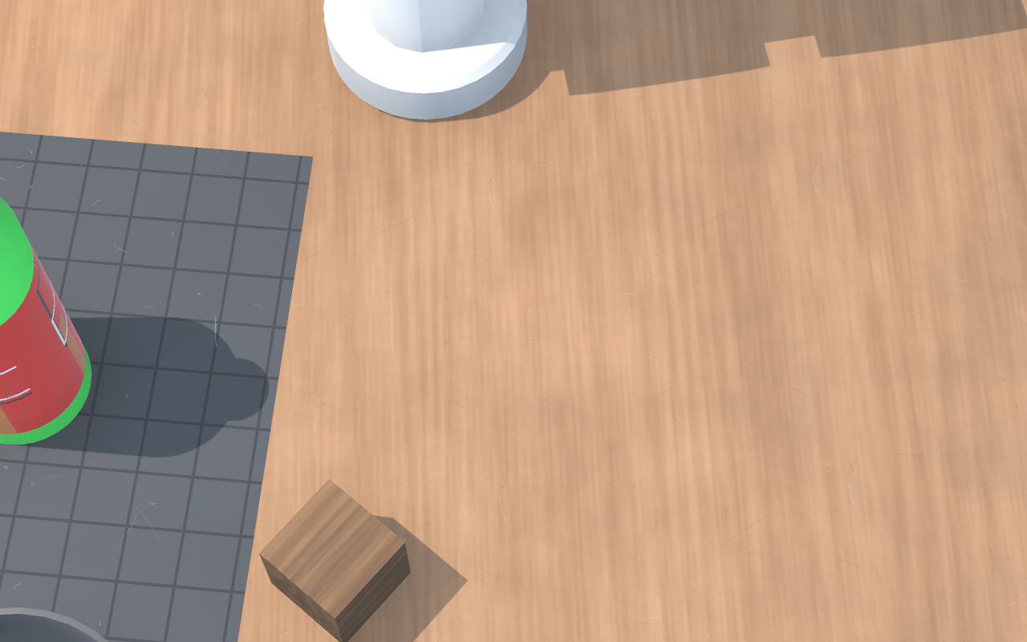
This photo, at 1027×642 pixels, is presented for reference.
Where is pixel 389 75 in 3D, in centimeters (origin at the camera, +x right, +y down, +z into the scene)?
(-6.5, -12.8, 101.2)

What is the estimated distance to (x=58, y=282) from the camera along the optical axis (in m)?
1.00

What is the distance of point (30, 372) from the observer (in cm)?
90.3

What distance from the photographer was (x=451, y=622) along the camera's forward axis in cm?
92.7

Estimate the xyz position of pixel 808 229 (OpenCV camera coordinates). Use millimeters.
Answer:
(154, -48, 1012)

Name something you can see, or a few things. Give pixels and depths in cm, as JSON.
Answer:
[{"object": "block", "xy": [336, 562], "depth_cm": 89.0}]

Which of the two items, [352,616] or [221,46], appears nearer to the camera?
[352,616]

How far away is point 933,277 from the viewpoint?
100.0cm

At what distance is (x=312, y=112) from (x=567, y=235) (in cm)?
15.6

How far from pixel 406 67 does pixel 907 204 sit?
0.27 meters

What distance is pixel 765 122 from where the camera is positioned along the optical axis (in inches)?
40.90

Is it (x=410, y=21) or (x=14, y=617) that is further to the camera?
(x=410, y=21)

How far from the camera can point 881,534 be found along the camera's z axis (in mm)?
943

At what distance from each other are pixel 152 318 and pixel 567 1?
0.949 ft

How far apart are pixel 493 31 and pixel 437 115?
53 mm

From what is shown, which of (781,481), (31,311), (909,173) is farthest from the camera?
(909,173)

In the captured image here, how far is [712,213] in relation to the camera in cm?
101.7

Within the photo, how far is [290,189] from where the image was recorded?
3.358 ft
